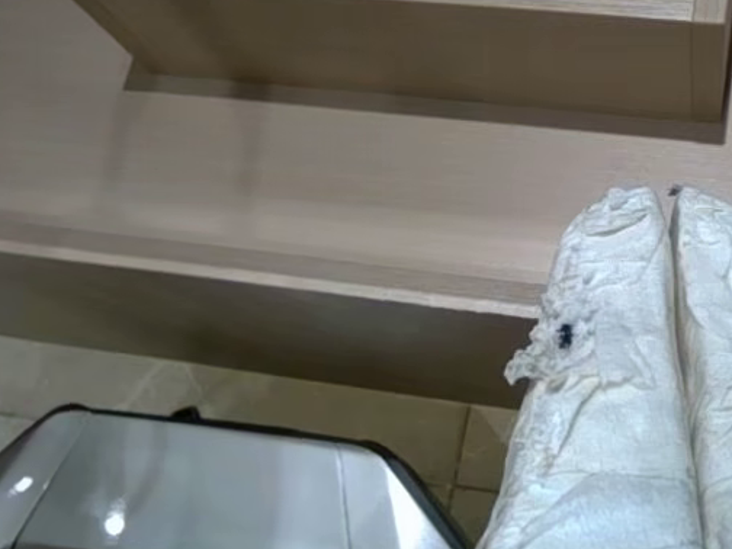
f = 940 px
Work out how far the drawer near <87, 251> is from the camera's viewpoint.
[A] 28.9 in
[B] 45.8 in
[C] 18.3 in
C

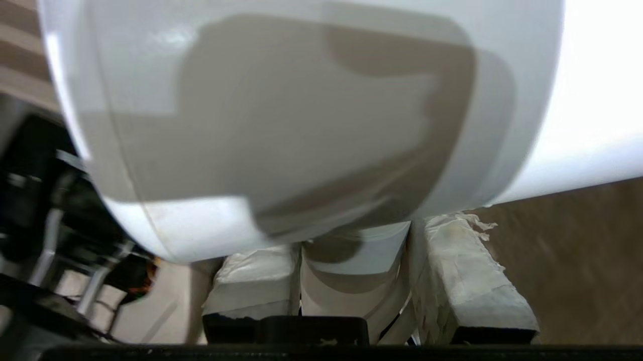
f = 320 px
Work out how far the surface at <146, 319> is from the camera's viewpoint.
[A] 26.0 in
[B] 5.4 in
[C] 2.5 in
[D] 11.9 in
A

